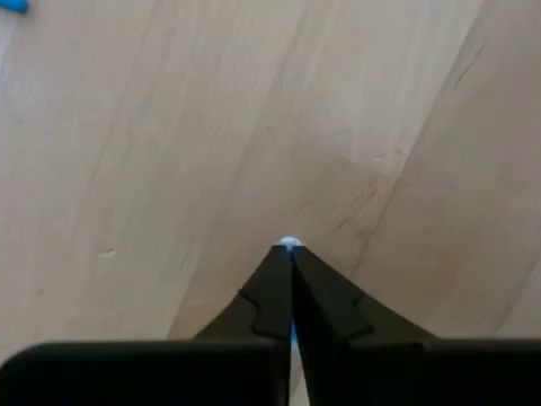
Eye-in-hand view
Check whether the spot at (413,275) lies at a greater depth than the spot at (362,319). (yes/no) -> yes
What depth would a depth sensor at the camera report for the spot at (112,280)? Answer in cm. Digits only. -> 13.0
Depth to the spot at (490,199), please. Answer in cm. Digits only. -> 11.3
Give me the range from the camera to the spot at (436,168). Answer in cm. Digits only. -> 11.4
